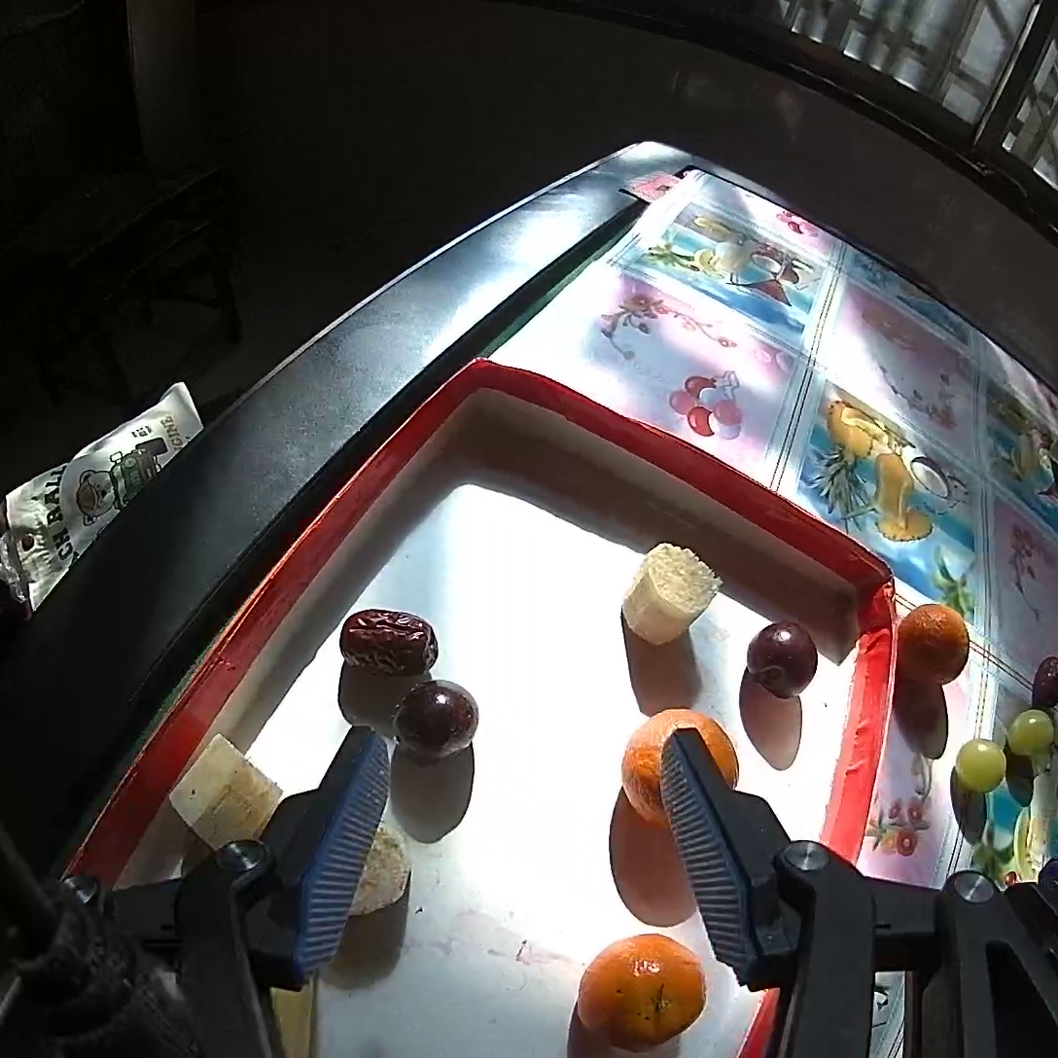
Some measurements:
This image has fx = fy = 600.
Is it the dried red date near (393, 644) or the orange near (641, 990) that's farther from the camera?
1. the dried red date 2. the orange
1. the dried red date
